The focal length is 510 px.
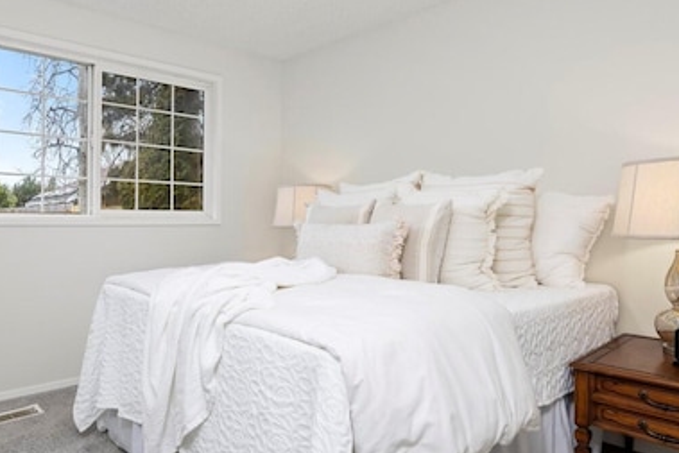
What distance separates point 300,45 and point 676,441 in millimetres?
3286

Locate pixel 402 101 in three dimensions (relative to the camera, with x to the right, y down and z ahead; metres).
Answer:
(0.39, -0.84, 3.53)

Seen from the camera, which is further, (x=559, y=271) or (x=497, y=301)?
(x=559, y=271)

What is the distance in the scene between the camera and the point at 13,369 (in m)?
2.76

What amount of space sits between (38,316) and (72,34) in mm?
1794

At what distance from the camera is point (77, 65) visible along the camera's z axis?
3167mm

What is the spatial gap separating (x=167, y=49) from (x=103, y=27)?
0.49 meters

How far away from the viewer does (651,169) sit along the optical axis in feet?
7.11

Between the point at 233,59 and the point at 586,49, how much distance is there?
242 cm

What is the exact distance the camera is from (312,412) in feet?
4.25

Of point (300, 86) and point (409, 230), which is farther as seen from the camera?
point (300, 86)

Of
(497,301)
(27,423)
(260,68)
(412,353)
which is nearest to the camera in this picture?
(412,353)

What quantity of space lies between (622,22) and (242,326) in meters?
2.36

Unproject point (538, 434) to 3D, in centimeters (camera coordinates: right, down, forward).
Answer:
(70, 75, 203)

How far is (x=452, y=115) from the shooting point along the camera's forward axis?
10.8ft

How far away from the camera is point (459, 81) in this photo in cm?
325

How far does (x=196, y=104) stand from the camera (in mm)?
3878

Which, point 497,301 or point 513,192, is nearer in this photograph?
point 497,301

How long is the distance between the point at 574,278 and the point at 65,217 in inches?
112

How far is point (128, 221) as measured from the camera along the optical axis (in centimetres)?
333

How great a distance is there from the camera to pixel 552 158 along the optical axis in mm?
2914

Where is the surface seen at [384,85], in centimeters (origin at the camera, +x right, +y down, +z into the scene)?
(28, -98, 362)

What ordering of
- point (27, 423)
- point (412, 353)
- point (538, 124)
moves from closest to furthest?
point (412, 353)
point (27, 423)
point (538, 124)
